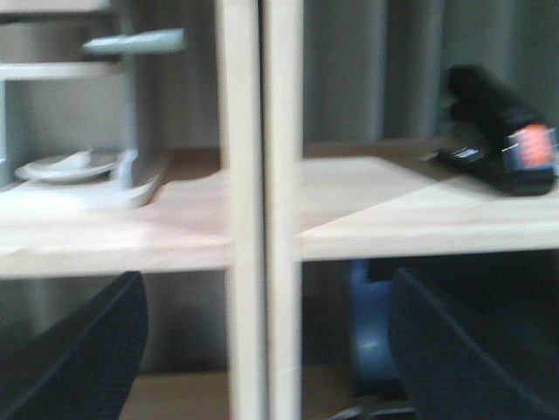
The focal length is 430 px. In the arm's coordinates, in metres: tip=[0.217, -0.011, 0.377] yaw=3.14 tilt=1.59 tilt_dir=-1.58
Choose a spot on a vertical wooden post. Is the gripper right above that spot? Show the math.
Vertical wooden post: pixel (259, 211)
Going straight down, the gripper lands: below the picture
Gap right in the picture ≈ -0.004 m
Gap up in the picture ≈ 0.139 m
Picture right, in the arm's axes = (cos(yaw), sin(yaw)) = (cos(3.14), sin(3.14)) = (-1.000, 0.002)
Picture up, in the arm's axes = (-sin(yaw), cos(yaw)) = (-0.002, -1.000)
Move = gap right * picture right + gap up * picture up = -0.004 * (-1.000, 0.002) + 0.139 * (-0.002, -1.000) = (0.004, -0.139) m
New position = tip + move = (0.217, -0.011) + (0.004, -0.139) = (0.221, -0.150) m
Distance to move = sqrt(0.004^2 + (-0.139)^2) = 0.139 m
Lined up (within 0.02 m)? 0.139 >= 0.02, so no
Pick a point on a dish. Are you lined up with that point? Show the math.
Dish: pixel (69, 167)
Going straight down, the gripper lands: below the picture
Gap right in the picture ≈ -0.190 m
Gap up in the picture ≈ 0.304 m
Picture right, in the arm's axes = (cos(yaw), sin(yaw)) = (cos(3.14), sin(3.14)) = (-1.000, 0.002)
Picture up, in the arm's axes = (-sin(yaw), cos(yaw)) = (-0.002, -1.000)
Move = gap right * picture right + gap up * picture up = -0.190 * (-1.000, 0.002) + 0.304 * (-0.002, -1.000) = (0.189, -0.304) m
New position = tip + move = (0.217, -0.011) + (0.189, -0.304) = (0.406, -0.315) m
Distance to move = sqrt(0.189^2 + (-0.304)^2) = 0.358 m
Lined up (within 0.02 m)? 0.358 >= 0.02, so no
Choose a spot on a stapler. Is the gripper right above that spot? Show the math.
Stapler: pixel (501, 143)
Going straight down, the gripper lands: below the picture
Gap right in the picture ≈ 0.189 m
Gap up in the picture ≈ 0.229 m
Picture right, in the arm's axes = (cos(yaw), sin(yaw)) = (cos(3.14), sin(3.14)) = (-1.000, 0.002)
Picture up, in the arm's axes = (-sin(yaw), cos(yaw)) = (-0.002, -1.000)
Move = gap right * picture right + gap up * picture up = 0.189 * (-1.000, 0.002) + 0.229 * (-0.002, -1.000) = (-0.189, -0.229) m
New position = tip + move = (0.217, -0.011) + (-0.189, -0.229) = (0.028, -0.240) m
Distance to move = sqrt((-0.189)^2 + (-0.229)^2) = 0.297 m
Lined up (within 0.02 m)? 0.297 >= 0.02, so no
